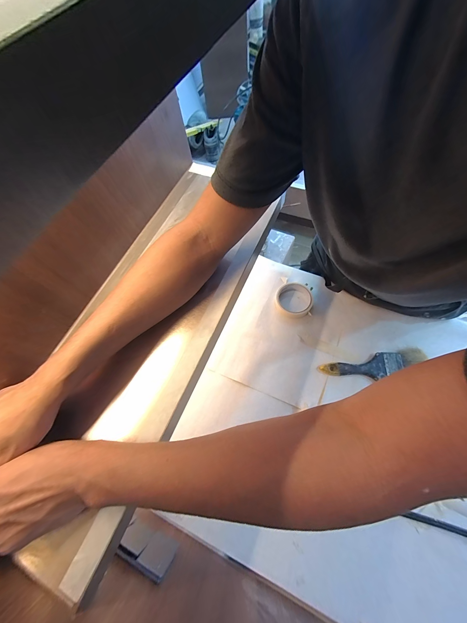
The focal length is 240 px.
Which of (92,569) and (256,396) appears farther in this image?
(256,396)

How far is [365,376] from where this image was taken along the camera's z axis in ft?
1.676

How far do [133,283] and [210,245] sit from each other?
0.359 feet

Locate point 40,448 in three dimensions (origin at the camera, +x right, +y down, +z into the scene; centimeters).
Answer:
(-20.0, 14.3, 24.6)

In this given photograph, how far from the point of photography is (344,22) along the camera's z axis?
16.4 cm

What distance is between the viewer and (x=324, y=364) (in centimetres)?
53.1

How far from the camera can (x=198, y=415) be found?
1.689 ft

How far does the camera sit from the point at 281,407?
1.674ft

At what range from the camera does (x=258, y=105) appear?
221mm

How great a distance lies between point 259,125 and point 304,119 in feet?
0.137

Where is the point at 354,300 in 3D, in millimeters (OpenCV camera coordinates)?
(299, -28, 586)

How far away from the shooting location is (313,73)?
0.607 ft

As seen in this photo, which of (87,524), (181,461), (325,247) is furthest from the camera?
(325,247)

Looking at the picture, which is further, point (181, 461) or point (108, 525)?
point (108, 525)

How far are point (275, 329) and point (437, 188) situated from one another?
1.381 ft

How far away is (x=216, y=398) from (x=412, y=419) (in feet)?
1.403

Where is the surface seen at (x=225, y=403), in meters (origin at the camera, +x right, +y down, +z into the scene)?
(-0.017, 0.202, 0.521)

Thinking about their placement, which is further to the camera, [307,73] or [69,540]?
[69,540]

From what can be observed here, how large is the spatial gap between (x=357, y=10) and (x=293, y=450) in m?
0.307

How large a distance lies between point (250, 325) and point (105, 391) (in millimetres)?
355

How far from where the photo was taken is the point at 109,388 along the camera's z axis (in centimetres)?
31.4

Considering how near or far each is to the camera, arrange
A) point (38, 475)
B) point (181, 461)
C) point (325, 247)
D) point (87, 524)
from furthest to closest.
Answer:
point (325, 247) → point (87, 524) → point (38, 475) → point (181, 461)

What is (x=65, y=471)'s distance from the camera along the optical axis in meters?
0.233
